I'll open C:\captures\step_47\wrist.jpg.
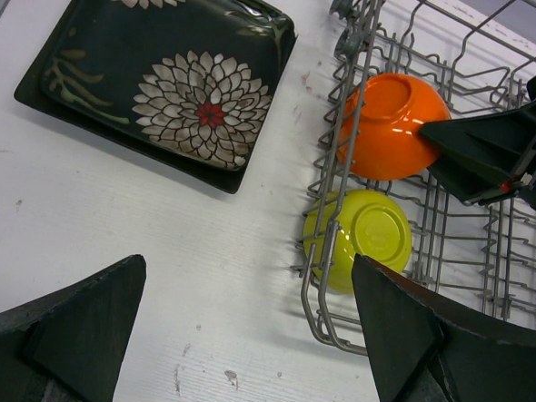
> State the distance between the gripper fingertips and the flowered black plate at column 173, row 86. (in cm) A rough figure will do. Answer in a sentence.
The flowered black plate at column 173, row 86 lies roughly 26 centimetres from the fingertips.
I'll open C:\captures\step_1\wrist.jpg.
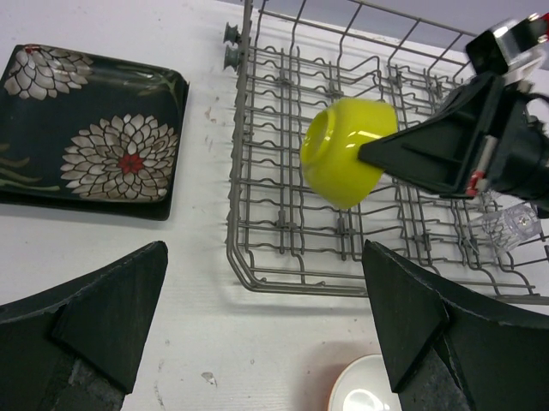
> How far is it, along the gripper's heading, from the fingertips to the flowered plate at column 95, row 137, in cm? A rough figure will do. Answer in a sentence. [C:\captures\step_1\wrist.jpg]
The approach depth from the fingertips to the flowered plate at column 95, row 137 is about 24 centimetres.
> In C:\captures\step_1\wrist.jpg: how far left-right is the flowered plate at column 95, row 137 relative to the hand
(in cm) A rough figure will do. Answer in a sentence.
Laterally, the flowered plate at column 95, row 137 lies away from the gripper tips by 21 centimetres to the left.
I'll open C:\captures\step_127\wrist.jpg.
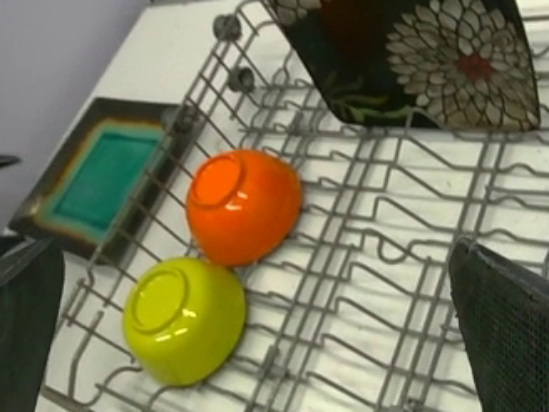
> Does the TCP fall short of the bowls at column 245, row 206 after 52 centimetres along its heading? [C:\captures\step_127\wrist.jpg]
no
